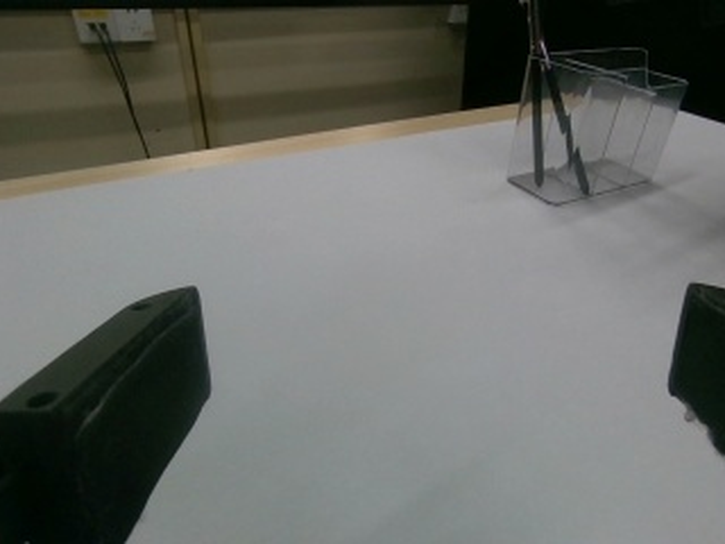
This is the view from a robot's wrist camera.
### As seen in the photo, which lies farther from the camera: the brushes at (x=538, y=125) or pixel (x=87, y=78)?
pixel (x=87, y=78)

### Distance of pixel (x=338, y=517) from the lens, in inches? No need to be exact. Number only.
7

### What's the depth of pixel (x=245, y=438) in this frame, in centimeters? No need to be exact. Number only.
20

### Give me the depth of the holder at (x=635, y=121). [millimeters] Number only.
363

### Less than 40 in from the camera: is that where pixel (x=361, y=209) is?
yep

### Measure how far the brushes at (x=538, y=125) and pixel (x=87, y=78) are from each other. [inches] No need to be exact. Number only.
50

